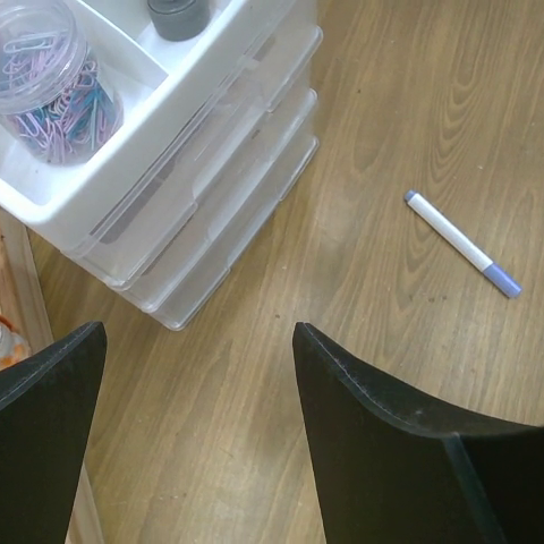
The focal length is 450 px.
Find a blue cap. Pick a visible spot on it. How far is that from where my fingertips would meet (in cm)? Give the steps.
Where the fingertips would meet: pixel (198, 333), depth ≈ 14.9 cm
Blue cap: pixel (494, 272), depth ≈ 36.3 cm
Forward = object depth − fingertip depth = 36.3 − 14.9 = 21.4 cm
Right of the fingertips ≈ 23.5 cm
Down from the fingertips ≈ -2.3 cm
Straight-line distance = √(forward² + right² + down²) = √(21.4² + 23.5² + (-2.3)²) = 31.9 cm
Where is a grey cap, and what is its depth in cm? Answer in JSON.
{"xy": [180, 19], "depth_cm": 23.7}
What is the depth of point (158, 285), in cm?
33.1
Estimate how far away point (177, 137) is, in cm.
23.8
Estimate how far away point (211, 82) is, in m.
0.236
